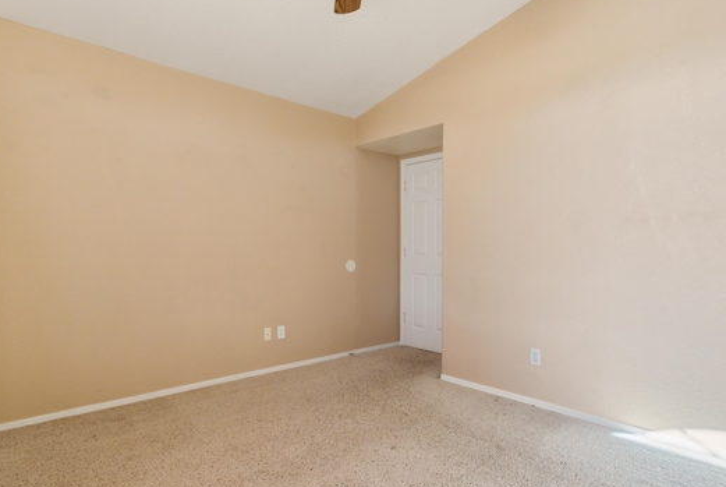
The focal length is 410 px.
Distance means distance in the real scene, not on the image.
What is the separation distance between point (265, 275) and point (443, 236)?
1589mm

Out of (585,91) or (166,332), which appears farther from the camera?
(166,332)

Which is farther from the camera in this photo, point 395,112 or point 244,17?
point 395,112

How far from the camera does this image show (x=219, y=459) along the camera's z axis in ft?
6.87

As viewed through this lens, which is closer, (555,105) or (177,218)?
(555,105)

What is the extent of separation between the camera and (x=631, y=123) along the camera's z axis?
232cm

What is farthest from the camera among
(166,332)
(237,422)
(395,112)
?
(395,112)

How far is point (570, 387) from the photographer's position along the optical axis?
2535mm

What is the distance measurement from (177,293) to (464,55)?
2914mm

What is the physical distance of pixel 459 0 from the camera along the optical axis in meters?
2.79

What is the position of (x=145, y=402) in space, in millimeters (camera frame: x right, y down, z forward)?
(-1516, 1122, 2937)

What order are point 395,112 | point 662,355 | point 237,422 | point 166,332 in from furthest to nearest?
point 395,112
point 166,332
point 237,422
point 662,355

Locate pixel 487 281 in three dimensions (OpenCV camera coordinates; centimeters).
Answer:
(96, 29, 305)

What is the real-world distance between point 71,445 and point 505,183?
3131 mm

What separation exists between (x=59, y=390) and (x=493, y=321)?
2956mm

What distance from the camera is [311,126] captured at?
156 inches

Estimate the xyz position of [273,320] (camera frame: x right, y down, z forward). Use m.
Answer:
(-0.78, 0.69, 3.65)

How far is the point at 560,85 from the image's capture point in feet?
8.69

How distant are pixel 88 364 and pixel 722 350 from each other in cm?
378

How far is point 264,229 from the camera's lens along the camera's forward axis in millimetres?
3617

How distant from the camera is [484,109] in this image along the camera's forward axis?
310cm

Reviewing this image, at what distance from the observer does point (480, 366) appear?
307cm

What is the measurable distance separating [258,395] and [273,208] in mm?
1573
